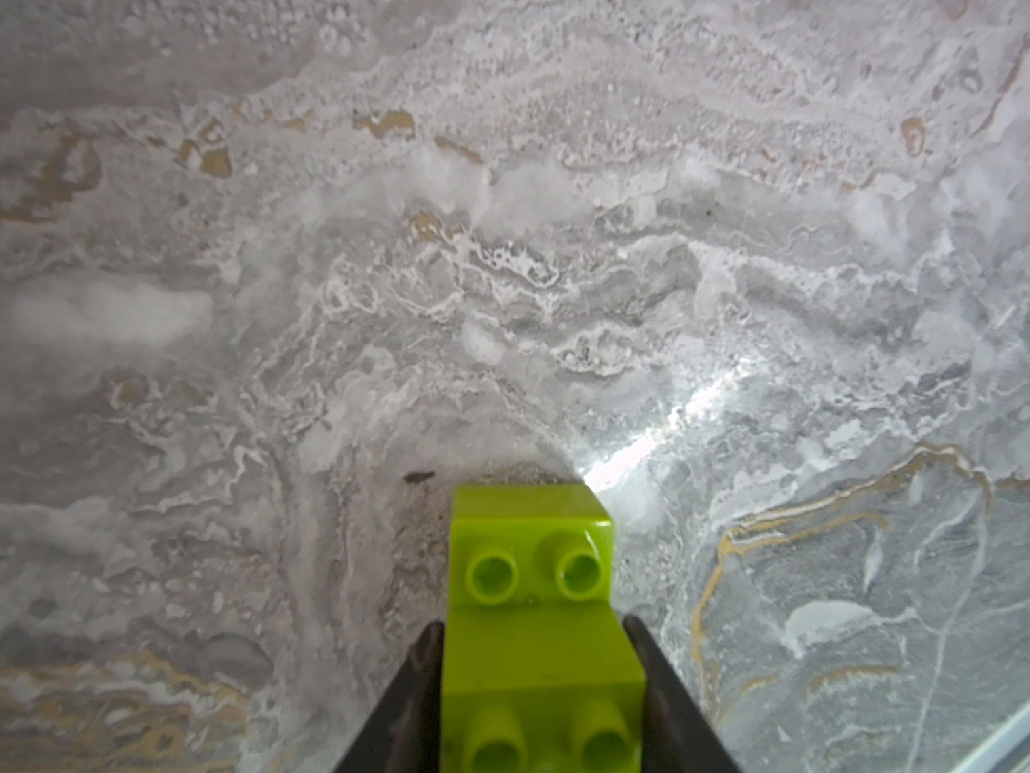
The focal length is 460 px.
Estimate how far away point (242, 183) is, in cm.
9.0
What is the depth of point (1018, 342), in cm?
12.8
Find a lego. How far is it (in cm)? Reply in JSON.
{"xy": [542, 683], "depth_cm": 6.9}
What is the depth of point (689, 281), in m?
0.109
